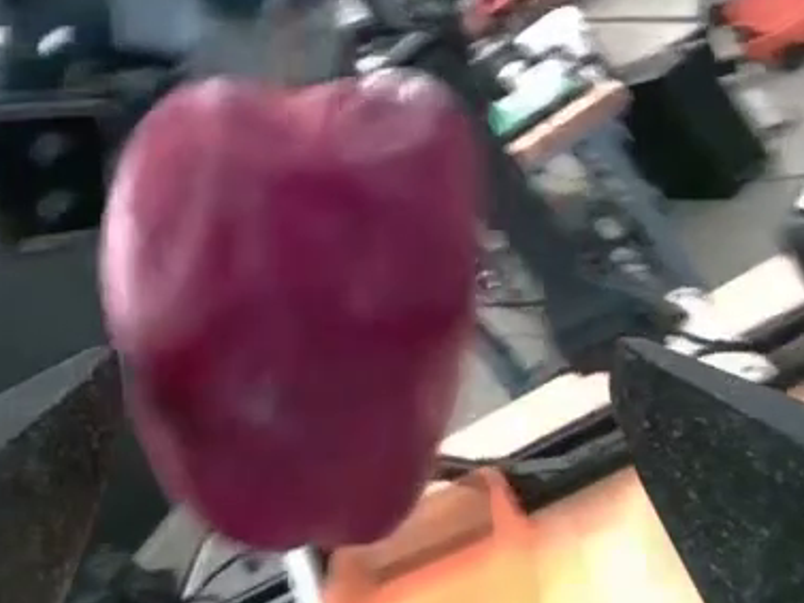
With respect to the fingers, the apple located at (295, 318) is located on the left.
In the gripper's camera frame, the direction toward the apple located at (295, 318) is up.
